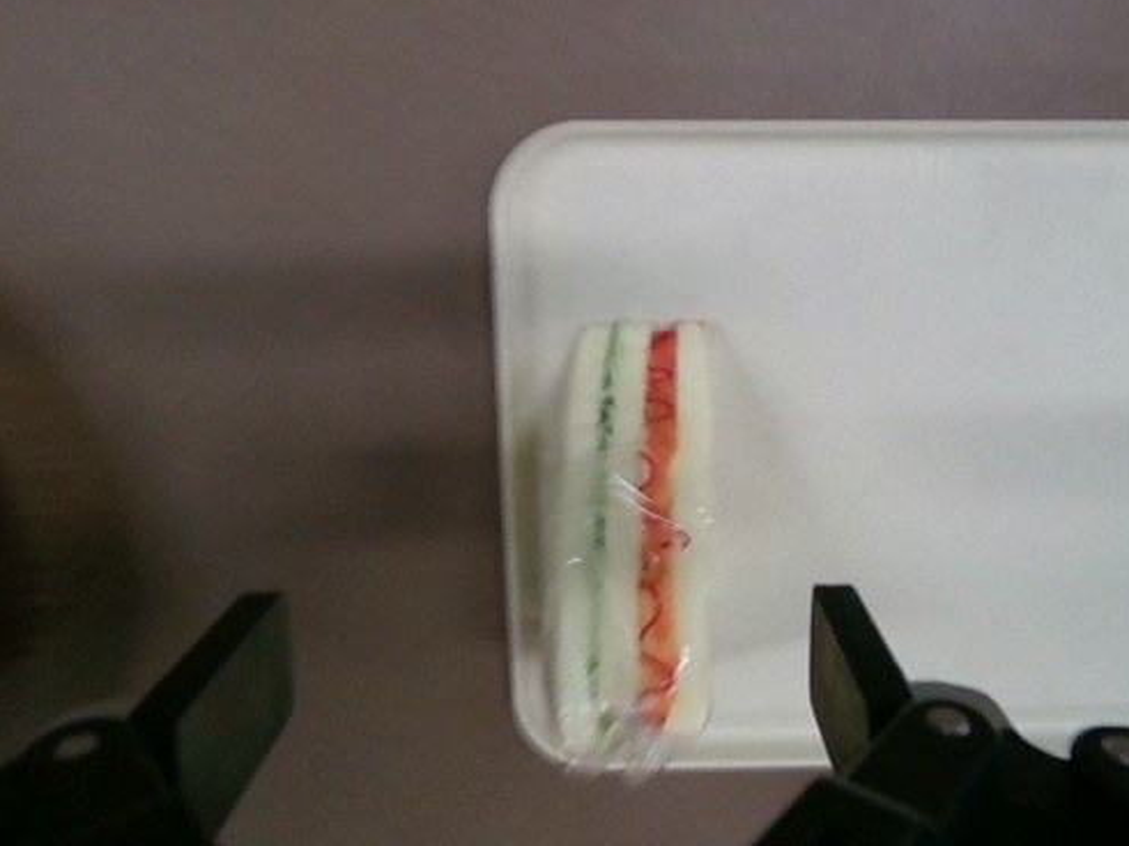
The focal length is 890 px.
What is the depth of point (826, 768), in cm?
38.7
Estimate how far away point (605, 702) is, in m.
0.29
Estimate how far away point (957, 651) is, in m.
0.38
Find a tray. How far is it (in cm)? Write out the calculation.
Pixel: (1056, 387)
Edges: (942, 125), (942, 679)
Size in pixels = 679 − 125 = 554 px
Physical size ≈ 23.1 cm
Depth = focal length × physical size ÷ size in pixels = 890 × 23.1 ÷ 554 = 37.1 cm
